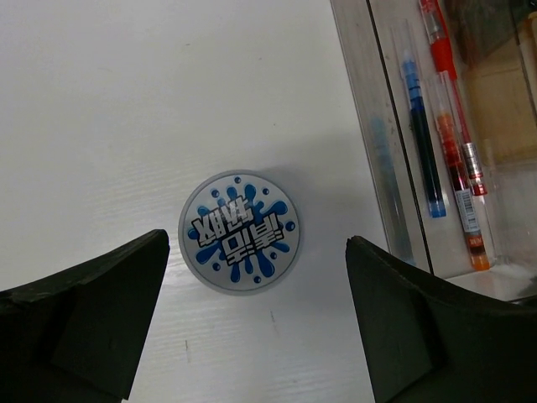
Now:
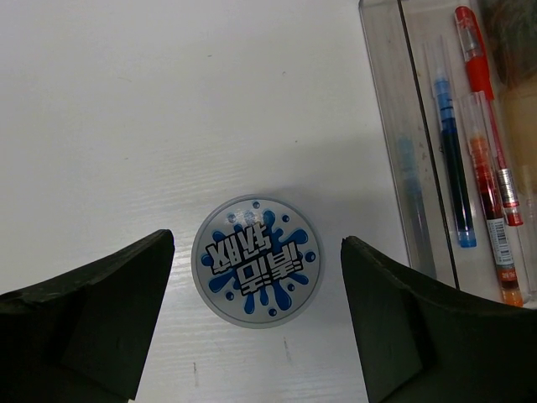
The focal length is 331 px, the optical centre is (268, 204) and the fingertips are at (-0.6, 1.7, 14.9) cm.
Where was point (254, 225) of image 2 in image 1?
[236, 199]
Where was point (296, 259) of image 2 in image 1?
[277, 229]
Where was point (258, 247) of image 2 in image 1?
[241, 219]
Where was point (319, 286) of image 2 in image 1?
[300, 253]
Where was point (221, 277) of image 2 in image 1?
[208, 249]
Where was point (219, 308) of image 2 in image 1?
[207, 278]
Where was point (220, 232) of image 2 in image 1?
[204, 207]
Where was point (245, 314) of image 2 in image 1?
[231, 283]
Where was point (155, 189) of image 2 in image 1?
[141, 175]
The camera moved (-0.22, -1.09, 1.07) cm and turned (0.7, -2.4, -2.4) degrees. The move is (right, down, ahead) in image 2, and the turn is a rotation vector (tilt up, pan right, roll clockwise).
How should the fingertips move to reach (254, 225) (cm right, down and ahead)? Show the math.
Match in image 1: (236, 199)
Lens distortion: small
With the camera's turn undone = (236, 199) rotated by (-0.7, 2.4, 2.4) degrees = (250, 202)
Parallax in y = 202 − 225 = -23 px
Pixels from centre = 202 − 204 = -2 px
Depth = (focal length × move down − pixels from centre × move ahead) / parallax = (331 × (-1.09) − (-2) × 1.07) / (-23) = (-360.79 − (-2.14)) / (-23) = -358.65 / (-23) = 15.6 cm
Right of the camera = (x − centre x) × depth / focal length = (254 − 268) × 15.6 / 331 = -0.7 cm
Down from the camera = (y − centre y) × depth / focal length = (225 − 204) × 15.6 / 331 = 1.0 cm
From the fingertips = (right, down, depth) − fingertips = (-0.7, 1.0, 15.6) − (-0.6, 1.7, 14.9) = (-0.1, -0.7, 0.7) cm
Between the fingers? maybe
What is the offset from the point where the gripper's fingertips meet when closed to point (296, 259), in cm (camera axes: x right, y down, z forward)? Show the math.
Match in image 1: (277, 229)
Lens distortion: small
With the camera's turn undone = (277, 229) rotated by (-0.7, 2.4, 2.4) degrees = (290, 234)
Parallax in y = 234 − 259 = -25 px
Pixels from centre = 234 − 204 = 30 px
Depth = (focal length × move down − pixels from centre × move ahead) / parallax = (331 × (-1.09) − 30 × 1.07) / (-25) = (-360.79 − 32.1) / (-25) = -392.89 / (-25) = 15.7 cm
Right of the camera = (x − centre x) × depth / focal length = (296 − 268) × 15.7 / 331 = 1.3 cm
Down from the camera = (y − centre y) × depth / focal length = (259 − 204) × 15.7 / 331 = 2.6 cm
From the fingertips = (right, down, depth) − fingertips = (1.3, 2.6, 15.7) − (-0.6, 1.7, 14.9) = (1.9, 0.9, 0.8) cm
Between the fingers? maybe
